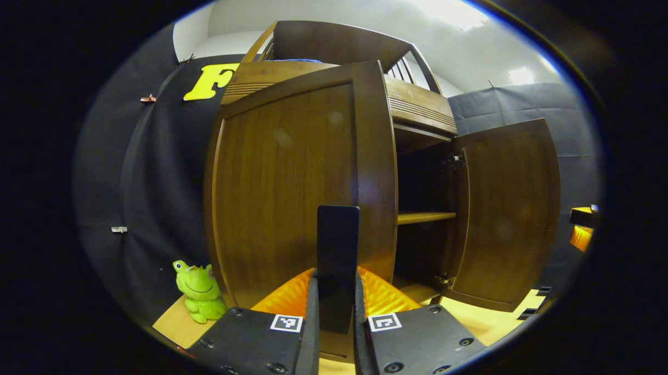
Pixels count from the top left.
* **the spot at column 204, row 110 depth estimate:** 58.4cm
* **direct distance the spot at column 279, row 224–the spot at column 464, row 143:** 44.7cm
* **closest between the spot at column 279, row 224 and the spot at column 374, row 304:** The spot at column 374, row 304
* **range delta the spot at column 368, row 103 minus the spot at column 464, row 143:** -18.7cm
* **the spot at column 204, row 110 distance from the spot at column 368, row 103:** 83.5cm
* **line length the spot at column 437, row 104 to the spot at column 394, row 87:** 13.9cm
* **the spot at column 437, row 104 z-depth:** 36.7cm
